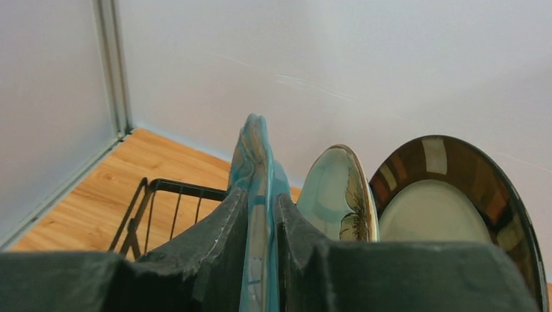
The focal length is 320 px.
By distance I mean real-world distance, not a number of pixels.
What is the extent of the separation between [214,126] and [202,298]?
0.624 metres

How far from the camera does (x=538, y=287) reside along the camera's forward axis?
0.453 feet

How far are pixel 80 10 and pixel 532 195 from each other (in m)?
0.833

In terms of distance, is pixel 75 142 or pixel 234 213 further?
pixel 75 142

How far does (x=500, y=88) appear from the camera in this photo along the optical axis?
472 millimetres

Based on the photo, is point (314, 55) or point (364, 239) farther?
point (314, 55)

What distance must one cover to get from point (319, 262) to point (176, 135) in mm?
726

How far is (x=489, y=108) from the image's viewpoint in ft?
1.618

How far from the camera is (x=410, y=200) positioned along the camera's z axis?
0.271m

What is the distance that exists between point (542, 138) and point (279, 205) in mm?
564

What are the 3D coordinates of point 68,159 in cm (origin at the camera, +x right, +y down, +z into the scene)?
(-40.2, 0.7, 61.2)

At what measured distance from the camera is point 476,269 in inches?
1.30

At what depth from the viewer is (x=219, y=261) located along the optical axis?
0.080 metres

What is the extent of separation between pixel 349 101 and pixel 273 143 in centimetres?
18.0

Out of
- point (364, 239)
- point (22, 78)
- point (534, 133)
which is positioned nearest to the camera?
point (364, 239)

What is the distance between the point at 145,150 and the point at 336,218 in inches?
21.66

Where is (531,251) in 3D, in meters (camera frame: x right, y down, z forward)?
(0.116, 0.043, 0.145)

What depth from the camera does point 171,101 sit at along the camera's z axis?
26.07 inches

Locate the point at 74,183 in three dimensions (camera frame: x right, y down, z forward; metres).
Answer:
(-0.387, 0.054, 0.606)

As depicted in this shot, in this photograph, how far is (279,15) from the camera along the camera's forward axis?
49.6 cm

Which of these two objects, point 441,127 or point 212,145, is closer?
point 441,127

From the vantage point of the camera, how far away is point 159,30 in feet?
1.867

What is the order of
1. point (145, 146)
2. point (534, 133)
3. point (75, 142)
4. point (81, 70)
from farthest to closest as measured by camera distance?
point (145, 146) > point (75, 142) > point (81, 70) > point (534, 133)
